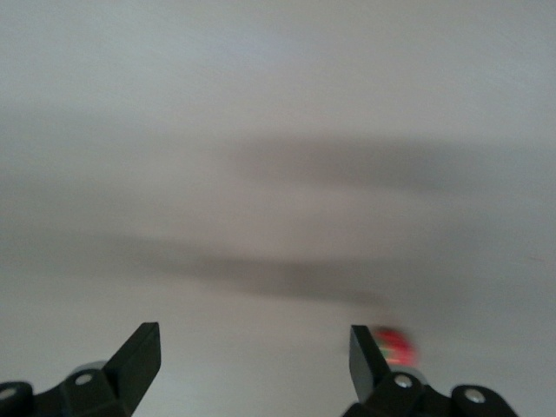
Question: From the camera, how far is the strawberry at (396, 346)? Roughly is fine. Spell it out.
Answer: twenty-six centimetres

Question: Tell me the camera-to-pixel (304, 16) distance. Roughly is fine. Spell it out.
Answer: twenty centimetres

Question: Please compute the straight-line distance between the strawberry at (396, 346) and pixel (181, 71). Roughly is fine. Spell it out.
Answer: twenty-five centimetres

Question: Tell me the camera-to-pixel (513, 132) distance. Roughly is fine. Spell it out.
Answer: twenty-two centimetres

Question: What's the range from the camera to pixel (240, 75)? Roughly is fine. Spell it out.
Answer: twenty-one centimetres

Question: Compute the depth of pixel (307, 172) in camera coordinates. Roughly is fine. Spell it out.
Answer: twenty-three centimetres

